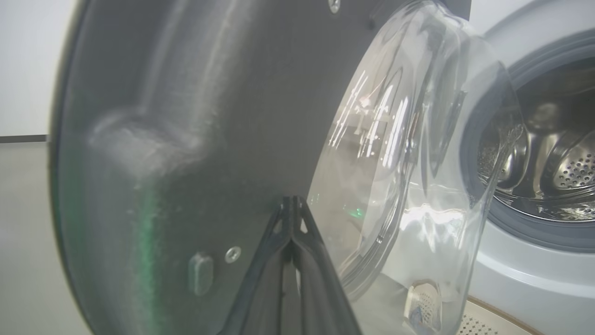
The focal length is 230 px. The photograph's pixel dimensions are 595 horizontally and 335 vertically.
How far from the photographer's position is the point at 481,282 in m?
0.449

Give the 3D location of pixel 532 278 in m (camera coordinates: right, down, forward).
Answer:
(0.423, 0.207, 0.390)

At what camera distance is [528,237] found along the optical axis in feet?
1.274

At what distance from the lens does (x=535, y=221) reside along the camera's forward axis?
0.377 metres

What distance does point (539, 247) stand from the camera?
37.9cm

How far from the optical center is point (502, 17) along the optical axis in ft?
0.994

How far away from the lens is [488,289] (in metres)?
0.442

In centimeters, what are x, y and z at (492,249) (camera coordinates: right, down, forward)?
(37.2, 16.3, 42.2)

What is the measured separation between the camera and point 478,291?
45.5cm

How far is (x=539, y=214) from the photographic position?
14.77 inches

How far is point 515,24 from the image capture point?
294 millimetres
